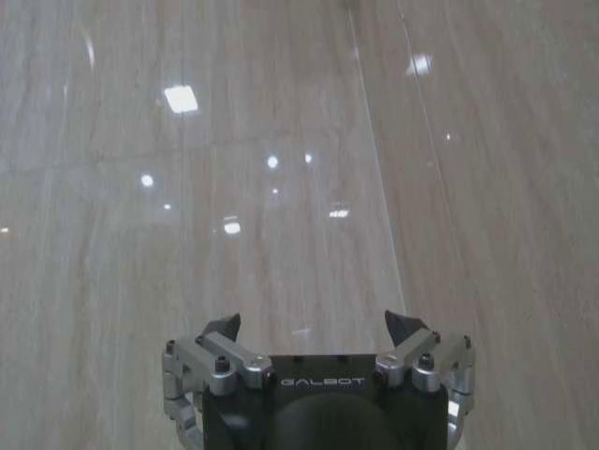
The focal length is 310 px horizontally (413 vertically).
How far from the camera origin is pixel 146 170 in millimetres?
740

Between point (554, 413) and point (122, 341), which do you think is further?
point (122, 341)

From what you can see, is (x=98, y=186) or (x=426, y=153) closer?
(x=426, y=153)

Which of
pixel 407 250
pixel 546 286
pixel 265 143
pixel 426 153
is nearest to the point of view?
pixel 546 286

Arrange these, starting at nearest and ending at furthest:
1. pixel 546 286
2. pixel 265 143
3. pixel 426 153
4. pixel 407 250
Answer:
pixel 546 286, pixel 426 153, pixel 407 250, pixel 265 143

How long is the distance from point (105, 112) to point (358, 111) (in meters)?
0.66

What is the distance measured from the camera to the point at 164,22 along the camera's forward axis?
0.83 meters

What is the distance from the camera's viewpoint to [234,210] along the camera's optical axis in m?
0.73

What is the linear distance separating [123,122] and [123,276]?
29.6 cm

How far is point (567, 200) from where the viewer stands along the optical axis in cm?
26.1

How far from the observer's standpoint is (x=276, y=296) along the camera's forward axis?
2.276 ft

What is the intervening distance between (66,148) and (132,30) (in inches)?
11.66

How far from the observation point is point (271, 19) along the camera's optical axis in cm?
84.6

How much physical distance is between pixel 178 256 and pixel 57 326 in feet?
0.94

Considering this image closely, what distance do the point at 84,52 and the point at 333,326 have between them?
846 mm

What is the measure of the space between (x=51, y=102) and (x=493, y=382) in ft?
3.44

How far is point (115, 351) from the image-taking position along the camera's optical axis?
2.166ft

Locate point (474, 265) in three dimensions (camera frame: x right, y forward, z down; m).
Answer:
(0.231, 0.404, 0.036)

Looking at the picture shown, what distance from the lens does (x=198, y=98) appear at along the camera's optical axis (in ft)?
2.58

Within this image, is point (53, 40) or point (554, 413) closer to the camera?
point (554, 413)

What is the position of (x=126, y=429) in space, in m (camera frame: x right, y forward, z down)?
(-0.363, 0.618, 0.309)

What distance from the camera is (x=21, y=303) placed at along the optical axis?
2.247 ft

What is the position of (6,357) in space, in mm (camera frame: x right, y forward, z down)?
(-650, 657, 209)
